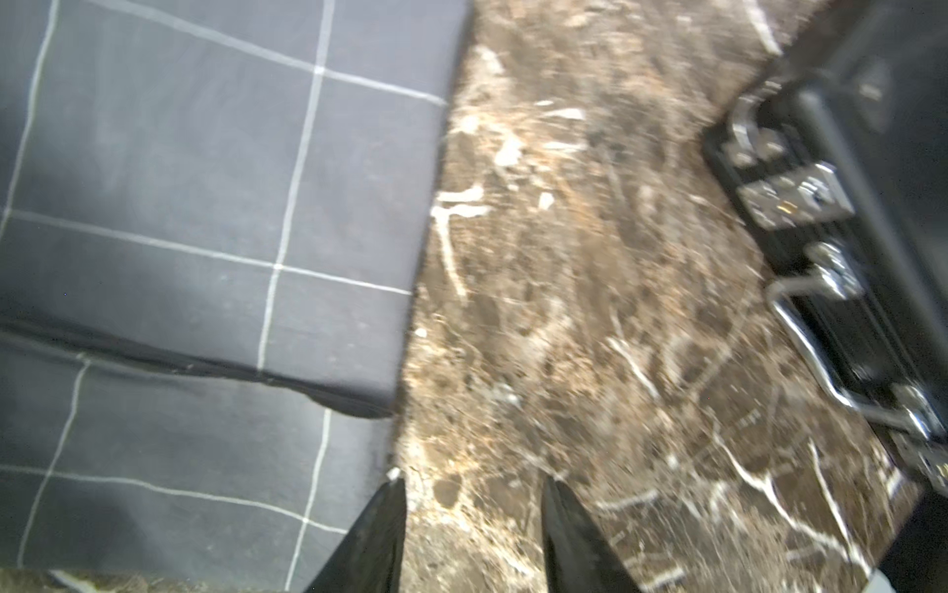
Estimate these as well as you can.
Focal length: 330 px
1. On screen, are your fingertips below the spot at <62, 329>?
Yes.
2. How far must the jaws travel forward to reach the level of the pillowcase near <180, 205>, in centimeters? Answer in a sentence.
In the pointing direction, the distance still to close between the jaws and the pillowcase near <180, 205> is 8.4 centimeters.
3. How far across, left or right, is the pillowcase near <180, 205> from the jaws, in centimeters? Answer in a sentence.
To line the gripper up with the pillowcase near <180, 205>, it needs to move 12.8 centimeters to the left.
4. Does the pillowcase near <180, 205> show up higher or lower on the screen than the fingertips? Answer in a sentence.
In the picture, the pillowcase near <180, 205> appears higher than the fingertips.
